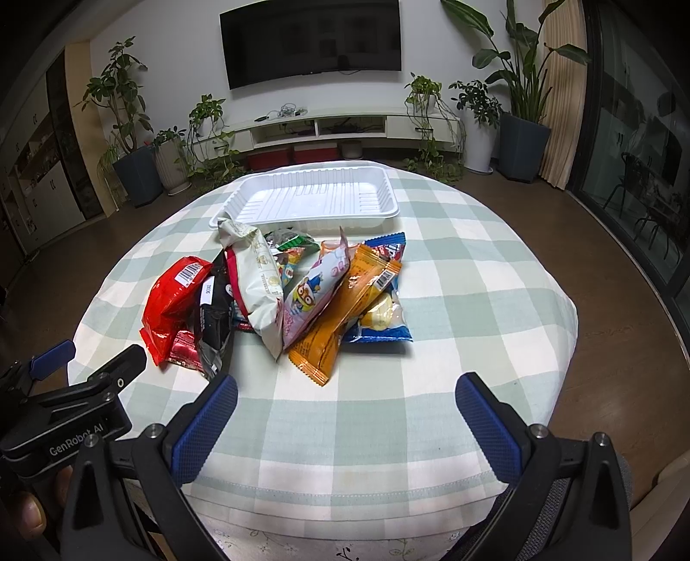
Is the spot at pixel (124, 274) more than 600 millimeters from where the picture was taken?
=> nope
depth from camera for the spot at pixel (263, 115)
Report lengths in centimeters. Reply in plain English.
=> The z-distance from the camera to the spot at pixel (263, 115) is 164.7 centimeters.
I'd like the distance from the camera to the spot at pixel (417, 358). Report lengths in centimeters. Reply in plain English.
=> The camera sees the spot at pixel (417, 358) at a depth of 20.7 centimeters.
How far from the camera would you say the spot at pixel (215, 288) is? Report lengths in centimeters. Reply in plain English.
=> In this image, the depth of the spot at pixel (215, 288) is roughly 21.7 centimeters.
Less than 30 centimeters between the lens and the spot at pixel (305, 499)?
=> yep
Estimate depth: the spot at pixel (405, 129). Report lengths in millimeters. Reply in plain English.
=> The z-distance from the camera to the spot at pixel (405, 129) is 1494 millimeters.
